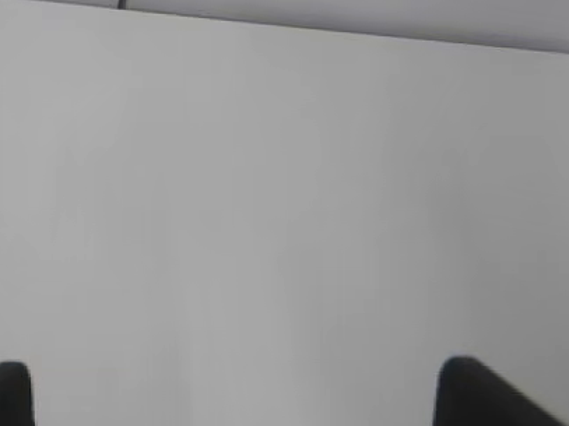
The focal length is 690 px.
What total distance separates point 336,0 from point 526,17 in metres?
0.119

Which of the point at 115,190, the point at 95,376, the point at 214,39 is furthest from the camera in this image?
the point at 214,39

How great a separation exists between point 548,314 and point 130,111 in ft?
0.720

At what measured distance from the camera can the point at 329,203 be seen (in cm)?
32.6

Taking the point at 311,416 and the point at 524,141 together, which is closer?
the point at 311,416

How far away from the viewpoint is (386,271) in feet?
1.050

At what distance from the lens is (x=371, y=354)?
0.974 feet

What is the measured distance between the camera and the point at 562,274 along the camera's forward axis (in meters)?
0.358

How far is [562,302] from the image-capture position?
13.76 inches

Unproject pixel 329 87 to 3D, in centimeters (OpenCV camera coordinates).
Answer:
(2.3, -6.6, 36.1)

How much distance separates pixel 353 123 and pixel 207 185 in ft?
0.298

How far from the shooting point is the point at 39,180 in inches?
10.91

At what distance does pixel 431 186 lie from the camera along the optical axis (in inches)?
13.96

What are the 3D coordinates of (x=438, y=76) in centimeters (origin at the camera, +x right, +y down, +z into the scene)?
(8.5, -7.6, 39.4)

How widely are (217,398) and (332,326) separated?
0.061m

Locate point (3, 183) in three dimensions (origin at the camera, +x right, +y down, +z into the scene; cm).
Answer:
(-11.4, -1.2, 27.1)

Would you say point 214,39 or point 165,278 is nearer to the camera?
point 165,278

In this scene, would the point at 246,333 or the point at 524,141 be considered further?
the point at 524,141

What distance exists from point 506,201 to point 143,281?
0.198 meters

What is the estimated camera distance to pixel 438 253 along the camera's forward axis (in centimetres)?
33.6

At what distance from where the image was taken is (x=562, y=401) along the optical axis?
322 mm

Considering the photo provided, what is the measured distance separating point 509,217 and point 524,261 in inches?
0.97

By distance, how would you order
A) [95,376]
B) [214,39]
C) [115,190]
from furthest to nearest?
[214,39]
[115,190]
[95,376]
